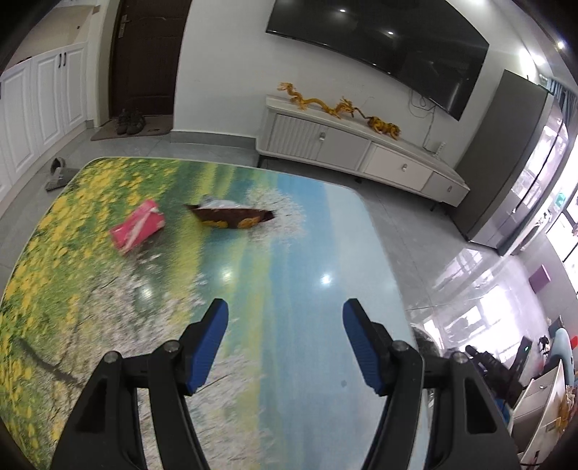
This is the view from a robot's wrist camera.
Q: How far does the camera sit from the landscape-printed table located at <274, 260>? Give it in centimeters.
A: About 27.1 centimeters
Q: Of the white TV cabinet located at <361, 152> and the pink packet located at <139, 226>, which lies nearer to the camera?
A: The pink packet
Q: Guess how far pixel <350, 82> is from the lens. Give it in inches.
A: About 43.3 inches
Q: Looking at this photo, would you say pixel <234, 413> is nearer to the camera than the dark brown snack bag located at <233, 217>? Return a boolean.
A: True
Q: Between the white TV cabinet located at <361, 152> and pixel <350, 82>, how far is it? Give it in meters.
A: About 0.493 meters
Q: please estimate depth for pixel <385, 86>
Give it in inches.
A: About 43.6 inches
